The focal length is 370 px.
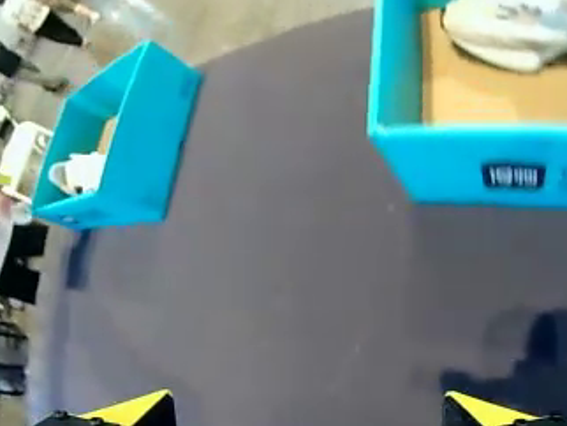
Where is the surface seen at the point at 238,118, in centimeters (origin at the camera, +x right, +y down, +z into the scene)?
(-7.3, -15.3, 58.2)

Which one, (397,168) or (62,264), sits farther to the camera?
(62,264)

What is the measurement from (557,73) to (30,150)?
236.7 cm

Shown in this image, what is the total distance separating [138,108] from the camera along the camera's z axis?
0.564 meters

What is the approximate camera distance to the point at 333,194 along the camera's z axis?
440 mm

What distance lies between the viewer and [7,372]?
250.3 centimetres

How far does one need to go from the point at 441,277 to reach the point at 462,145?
0.493 feet

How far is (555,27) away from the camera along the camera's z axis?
0.897 ft

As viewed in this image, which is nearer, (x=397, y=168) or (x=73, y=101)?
(x=397, y=168)

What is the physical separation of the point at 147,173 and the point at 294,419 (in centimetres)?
43.2

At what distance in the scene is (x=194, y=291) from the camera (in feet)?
1.695

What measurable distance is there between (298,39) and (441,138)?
410mm

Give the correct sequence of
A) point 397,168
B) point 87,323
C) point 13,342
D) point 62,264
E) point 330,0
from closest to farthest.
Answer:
point 397,168 < point 87,323 < point 62,264 < point 330,0 < point 13,342

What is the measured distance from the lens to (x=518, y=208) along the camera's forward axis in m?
0.317

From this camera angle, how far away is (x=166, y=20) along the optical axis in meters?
2.785

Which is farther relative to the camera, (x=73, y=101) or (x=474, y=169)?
(x=73, y=101)

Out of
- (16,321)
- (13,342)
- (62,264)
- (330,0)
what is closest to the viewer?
(62,264)

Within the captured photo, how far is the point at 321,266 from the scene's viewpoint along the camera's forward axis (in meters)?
0.419

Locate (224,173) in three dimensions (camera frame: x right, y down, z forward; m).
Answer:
(-0.089, -0.061, 0.558)

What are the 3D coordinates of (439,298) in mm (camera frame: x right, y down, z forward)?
(154, 82, 336)

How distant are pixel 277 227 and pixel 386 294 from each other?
6.58 inches

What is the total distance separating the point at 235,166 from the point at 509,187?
38.1 cm

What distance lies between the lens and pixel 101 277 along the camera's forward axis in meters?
0.682
